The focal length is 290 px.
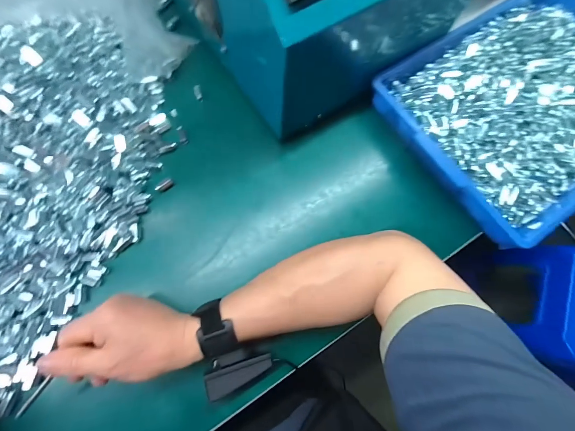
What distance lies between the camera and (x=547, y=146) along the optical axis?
0.393 metres

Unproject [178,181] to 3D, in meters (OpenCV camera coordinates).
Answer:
(-0.145, -0.045, 0.382)

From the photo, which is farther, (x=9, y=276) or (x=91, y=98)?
(x=91, y=98)

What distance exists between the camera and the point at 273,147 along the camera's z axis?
41.0 cm

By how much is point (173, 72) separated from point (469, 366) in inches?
18.81

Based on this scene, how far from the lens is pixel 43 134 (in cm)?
33.2

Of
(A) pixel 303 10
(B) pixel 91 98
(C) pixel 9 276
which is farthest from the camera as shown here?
(B) pixel 91 98

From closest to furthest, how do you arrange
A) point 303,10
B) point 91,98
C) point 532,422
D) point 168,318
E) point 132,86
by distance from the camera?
point 532,422
point 303,10
point 168,318
point 91,98
point 132,86

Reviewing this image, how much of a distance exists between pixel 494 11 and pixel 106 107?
58.8cm

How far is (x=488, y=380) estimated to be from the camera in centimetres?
17.4

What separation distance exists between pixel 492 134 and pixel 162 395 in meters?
0.522

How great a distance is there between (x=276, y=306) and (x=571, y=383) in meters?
0.909

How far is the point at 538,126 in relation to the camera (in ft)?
1.289

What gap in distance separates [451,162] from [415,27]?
231 millimetres

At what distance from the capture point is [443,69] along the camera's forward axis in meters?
0.421

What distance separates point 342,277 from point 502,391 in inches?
5.54

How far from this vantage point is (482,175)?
373 millimetres

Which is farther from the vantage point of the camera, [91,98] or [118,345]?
[91,98]

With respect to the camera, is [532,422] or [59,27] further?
[59,27]

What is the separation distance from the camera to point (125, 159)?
14.45 inches

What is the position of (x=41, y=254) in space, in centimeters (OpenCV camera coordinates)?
(-27.4, 4.3, 32.1)

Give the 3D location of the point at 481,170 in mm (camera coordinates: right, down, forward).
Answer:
(255, -59, 378)

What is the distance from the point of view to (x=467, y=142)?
1.294 feet
